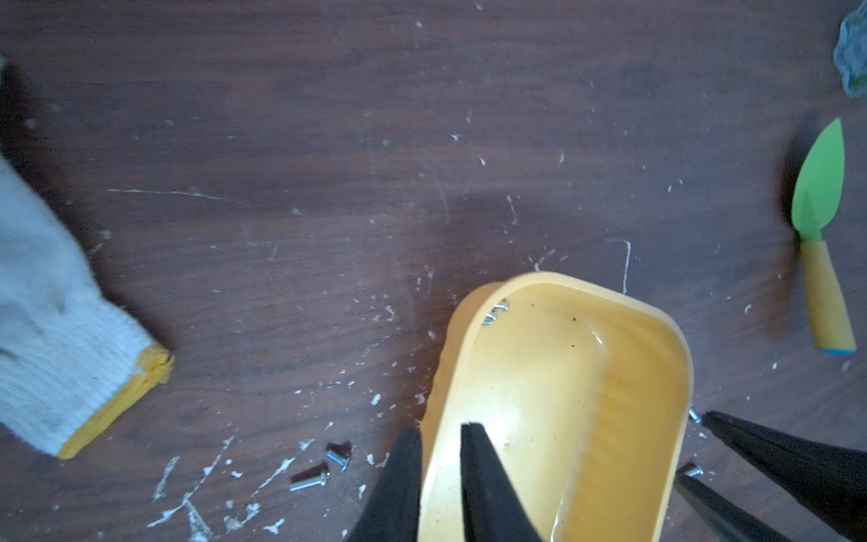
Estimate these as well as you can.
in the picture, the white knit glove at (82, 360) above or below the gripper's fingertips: Above
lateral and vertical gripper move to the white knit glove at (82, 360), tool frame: 18.9 centimetres to the left; 2.6 centimetres down
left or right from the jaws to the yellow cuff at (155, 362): Left
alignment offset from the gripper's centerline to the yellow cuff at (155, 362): 15.3 centimetres to the left; 3.0 centimetres down
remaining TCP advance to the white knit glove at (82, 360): 6.1 centimetres
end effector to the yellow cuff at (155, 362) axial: 6.3 centimetres
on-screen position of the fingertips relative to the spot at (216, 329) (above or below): Below
